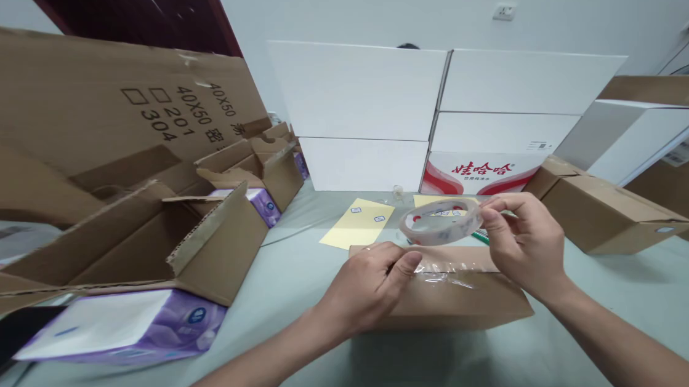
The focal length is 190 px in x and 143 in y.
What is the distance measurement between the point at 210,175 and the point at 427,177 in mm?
526

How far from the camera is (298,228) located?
0.516 metres

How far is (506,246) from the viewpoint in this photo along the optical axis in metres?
0.139

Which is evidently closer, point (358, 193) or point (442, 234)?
point (442, 234)

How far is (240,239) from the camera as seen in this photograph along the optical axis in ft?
1.304

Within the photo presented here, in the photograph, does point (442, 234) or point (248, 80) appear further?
point (248, 80)

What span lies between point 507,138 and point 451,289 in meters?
0.509

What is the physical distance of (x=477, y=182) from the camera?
1.780 ft

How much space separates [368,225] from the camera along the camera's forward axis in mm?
495

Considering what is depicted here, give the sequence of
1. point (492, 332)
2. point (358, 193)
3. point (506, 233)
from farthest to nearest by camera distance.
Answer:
point (358, 193) → point (492, 332) → point (506, 233)

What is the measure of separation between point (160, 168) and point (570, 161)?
3.405ft

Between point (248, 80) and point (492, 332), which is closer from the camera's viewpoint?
point (492, 332)

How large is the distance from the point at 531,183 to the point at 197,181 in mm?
891

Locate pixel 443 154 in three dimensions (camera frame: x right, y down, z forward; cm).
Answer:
(27.3, -14.5, 50.2)

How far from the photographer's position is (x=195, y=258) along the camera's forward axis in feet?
0.980

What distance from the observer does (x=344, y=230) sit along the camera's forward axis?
0.492 metres

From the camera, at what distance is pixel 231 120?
624mm

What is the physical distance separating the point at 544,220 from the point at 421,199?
1.571 feet

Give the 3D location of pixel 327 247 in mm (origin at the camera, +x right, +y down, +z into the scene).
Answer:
(-37, 162, 452)

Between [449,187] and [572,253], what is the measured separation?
369 millimetres

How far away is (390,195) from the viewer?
612 millimetres

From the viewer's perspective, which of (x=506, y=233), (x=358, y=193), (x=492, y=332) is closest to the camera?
(x=506, y=233)

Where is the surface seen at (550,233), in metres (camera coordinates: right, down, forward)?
(0.162, 0.041, 0.120)
